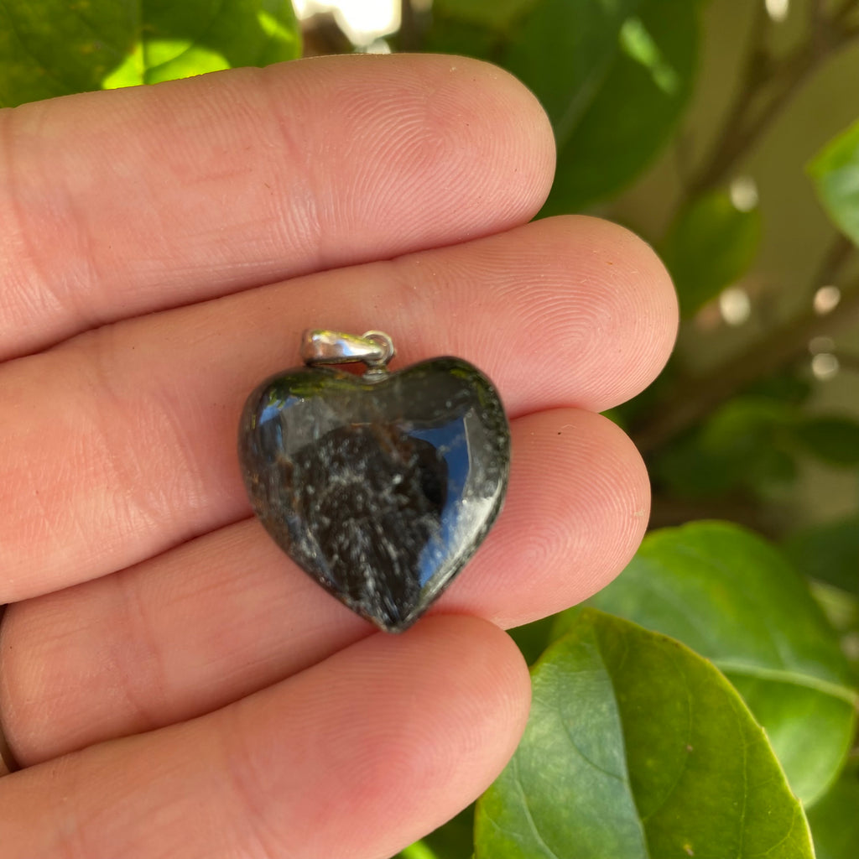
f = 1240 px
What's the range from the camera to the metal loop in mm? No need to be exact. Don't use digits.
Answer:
One hundred four millimetres
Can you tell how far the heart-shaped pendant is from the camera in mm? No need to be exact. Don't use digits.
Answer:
One hundred one millimetres
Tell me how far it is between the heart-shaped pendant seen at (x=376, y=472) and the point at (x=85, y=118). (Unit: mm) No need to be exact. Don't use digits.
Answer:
Forty-two millimetres
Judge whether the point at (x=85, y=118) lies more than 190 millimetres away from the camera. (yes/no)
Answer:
No
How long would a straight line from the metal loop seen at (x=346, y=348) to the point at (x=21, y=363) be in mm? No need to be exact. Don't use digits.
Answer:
Thirty millimetres
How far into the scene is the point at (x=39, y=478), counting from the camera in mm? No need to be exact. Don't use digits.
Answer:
One hundred eight millimetres
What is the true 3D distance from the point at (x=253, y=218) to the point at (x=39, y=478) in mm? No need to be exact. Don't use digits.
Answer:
Thirty millimetres
